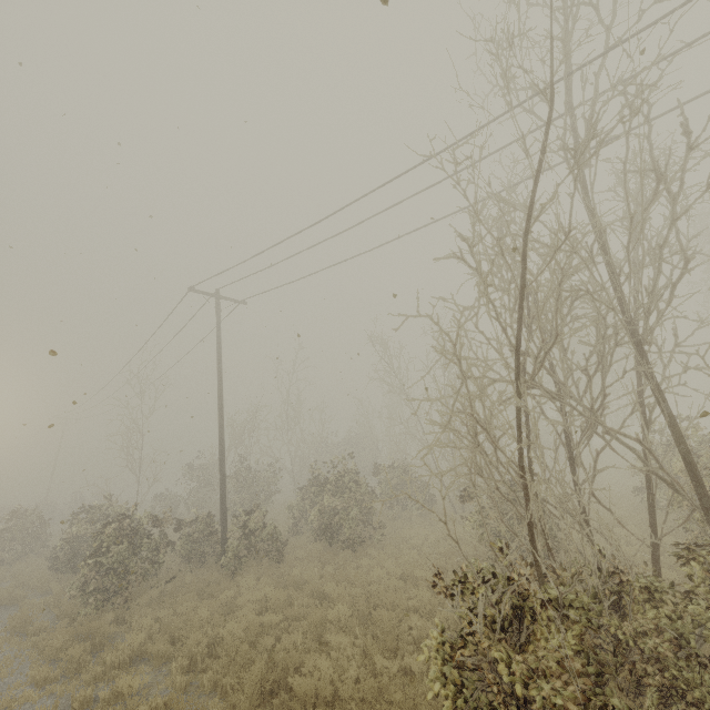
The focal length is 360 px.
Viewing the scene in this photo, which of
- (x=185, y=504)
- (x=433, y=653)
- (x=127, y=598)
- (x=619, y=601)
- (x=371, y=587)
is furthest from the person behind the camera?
(x=185, y=504)

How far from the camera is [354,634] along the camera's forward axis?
8.34m

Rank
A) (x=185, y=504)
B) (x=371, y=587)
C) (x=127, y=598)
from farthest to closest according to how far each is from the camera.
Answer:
(x=185, y=504), (x=127, y=598), (x=371, y=587)

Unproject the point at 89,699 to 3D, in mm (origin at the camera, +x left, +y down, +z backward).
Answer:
(5318, 6895, -7105)

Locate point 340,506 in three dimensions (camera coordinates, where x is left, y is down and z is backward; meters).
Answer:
(0.61, 6.18, -14.48)

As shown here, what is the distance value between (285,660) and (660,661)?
6.26 metres

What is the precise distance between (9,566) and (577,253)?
30.9m

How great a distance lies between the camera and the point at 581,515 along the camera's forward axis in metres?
6.02

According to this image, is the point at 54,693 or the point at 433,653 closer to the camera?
the point at 433,653

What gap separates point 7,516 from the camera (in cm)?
2162

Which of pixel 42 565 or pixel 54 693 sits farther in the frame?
pixel 42 565

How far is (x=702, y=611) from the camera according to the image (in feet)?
15.0

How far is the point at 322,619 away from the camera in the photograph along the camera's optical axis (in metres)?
9.06

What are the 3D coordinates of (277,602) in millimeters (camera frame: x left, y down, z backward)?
(2165, 6963, -9969)

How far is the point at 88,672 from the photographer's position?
8.28 metres

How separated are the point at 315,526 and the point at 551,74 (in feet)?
52.9

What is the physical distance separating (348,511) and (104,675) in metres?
8.31

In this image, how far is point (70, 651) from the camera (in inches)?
333

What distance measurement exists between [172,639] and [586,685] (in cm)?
1044

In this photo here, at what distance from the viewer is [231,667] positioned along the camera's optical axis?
7.26 meters

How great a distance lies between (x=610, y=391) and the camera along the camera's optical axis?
94.6ft

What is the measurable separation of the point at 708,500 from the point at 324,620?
8.40m

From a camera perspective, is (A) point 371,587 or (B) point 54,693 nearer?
(B) point 54,693
